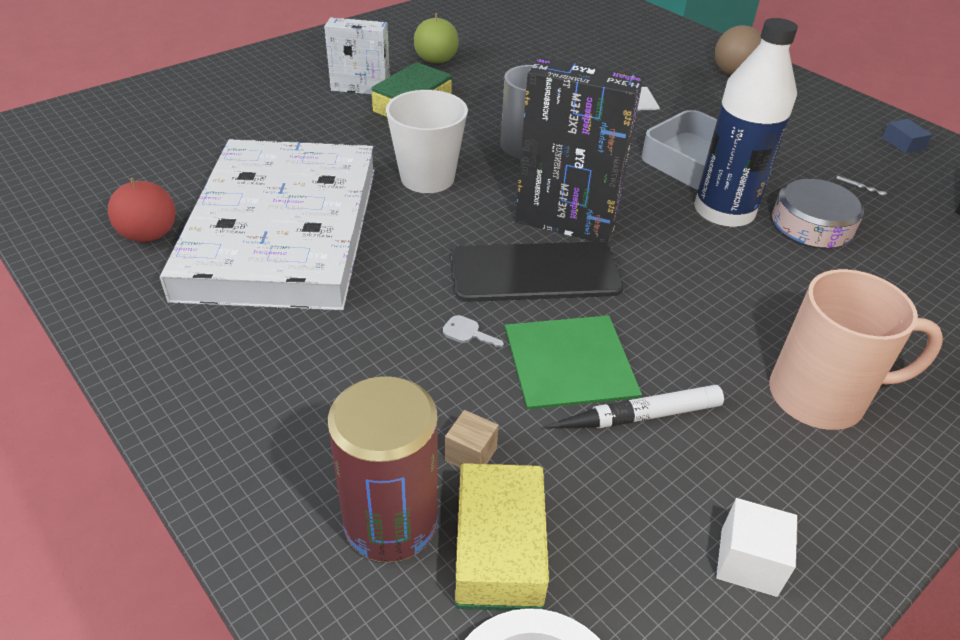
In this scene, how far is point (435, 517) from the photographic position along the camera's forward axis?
0.536 meters

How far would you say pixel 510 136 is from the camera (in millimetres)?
904

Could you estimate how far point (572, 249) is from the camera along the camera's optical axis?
77.9cm

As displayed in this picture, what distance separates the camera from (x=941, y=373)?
0.683m

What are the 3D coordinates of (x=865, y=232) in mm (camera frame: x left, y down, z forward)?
(-411, -93, 832)

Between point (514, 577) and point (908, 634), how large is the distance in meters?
0.964

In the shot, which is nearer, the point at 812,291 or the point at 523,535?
the point at 523,535

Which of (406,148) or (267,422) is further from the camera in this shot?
(406,148)

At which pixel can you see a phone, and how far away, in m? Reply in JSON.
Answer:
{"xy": [535, 271], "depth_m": 0.752}

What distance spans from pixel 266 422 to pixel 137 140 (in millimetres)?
476

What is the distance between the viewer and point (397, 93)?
3.111 feet

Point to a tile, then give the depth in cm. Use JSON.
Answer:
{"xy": [570, 362], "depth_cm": 67.2}

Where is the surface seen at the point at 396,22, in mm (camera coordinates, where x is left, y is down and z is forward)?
(127, -451, 1183)

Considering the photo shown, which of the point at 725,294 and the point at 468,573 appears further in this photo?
the point at 725,294

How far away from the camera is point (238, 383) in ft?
2.118

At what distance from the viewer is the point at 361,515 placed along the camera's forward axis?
0.495 metres

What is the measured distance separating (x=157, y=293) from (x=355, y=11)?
2296mm

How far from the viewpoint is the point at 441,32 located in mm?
1044

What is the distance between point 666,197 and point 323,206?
37.5cm
